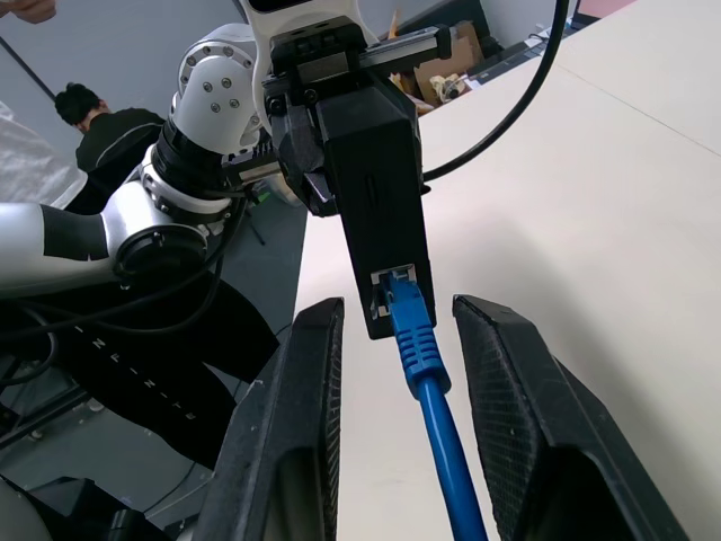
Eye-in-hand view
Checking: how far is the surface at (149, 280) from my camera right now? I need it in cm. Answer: 30.8 cm
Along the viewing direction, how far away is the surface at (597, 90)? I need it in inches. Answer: 19.0 in
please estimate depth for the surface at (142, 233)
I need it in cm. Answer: 28.5 cm
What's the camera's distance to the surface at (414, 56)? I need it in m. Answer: 0.162 m
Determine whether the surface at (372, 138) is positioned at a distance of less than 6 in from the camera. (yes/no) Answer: yes
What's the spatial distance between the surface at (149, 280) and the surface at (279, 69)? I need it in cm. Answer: 20.6 cm
